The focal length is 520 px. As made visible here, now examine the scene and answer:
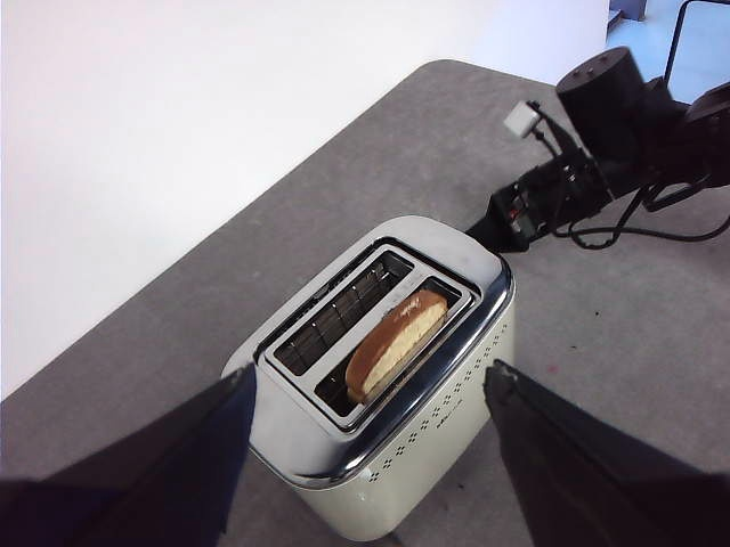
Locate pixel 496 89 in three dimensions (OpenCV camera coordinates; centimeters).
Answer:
(21.3, -32.0, 90.0)

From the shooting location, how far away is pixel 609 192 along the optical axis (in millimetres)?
486

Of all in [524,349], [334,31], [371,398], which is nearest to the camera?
[371,398]

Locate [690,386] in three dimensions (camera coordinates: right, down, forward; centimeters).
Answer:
(31.5, 11.2, 51.7)

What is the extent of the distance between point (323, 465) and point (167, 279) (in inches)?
19.93

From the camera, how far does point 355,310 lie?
0.480m

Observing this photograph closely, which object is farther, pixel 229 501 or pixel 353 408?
pixel 353 408

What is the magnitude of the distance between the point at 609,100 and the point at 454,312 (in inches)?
8.82

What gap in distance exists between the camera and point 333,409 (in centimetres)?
38.4

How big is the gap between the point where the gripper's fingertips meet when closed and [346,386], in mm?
274

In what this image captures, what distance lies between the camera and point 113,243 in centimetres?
70.3

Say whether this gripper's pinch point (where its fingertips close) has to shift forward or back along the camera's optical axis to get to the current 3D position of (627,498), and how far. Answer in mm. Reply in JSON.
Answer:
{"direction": "back", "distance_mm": 59}

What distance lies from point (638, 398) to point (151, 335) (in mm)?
595

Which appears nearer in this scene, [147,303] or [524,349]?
[524,349]

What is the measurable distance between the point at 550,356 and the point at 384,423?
27.3 cm

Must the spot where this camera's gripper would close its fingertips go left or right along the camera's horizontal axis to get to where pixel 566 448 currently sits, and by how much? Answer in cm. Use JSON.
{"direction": "right", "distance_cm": 3.4}

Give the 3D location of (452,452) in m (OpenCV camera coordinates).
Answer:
(0.072, 0.164, 0.476)

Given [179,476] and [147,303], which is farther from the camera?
[147,303]

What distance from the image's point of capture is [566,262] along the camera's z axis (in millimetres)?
643

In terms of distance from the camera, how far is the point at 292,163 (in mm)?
872

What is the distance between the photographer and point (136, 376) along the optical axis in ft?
2.182

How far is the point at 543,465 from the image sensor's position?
100 millimetres

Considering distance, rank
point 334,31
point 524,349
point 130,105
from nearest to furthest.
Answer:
point 524,349 < point 130,105 < point 334,31

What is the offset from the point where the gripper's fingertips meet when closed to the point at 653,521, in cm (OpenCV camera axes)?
(3.7, 0.6, -6.4)

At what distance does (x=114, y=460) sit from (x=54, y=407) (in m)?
0.695

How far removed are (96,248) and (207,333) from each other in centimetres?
18.4

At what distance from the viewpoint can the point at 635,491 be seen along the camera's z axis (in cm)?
7.2
